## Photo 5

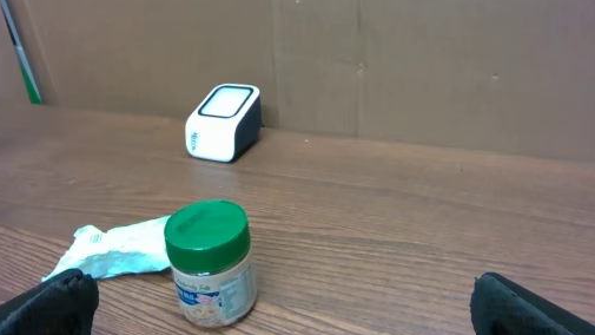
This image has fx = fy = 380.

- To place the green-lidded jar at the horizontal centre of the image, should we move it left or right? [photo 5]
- Right
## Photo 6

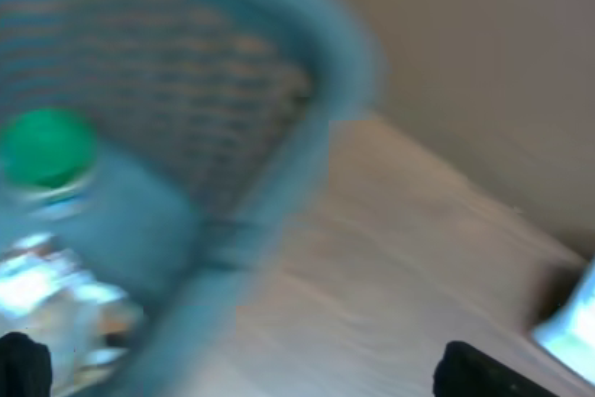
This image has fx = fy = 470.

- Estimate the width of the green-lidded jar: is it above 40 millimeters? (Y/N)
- Y
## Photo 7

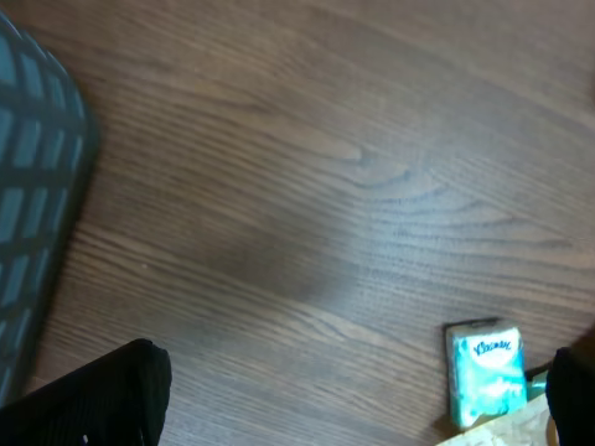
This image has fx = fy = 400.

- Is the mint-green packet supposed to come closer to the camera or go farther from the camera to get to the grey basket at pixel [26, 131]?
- Closer
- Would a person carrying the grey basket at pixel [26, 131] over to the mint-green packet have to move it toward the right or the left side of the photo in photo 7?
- Right
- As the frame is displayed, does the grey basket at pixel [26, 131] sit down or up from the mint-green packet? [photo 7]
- Up
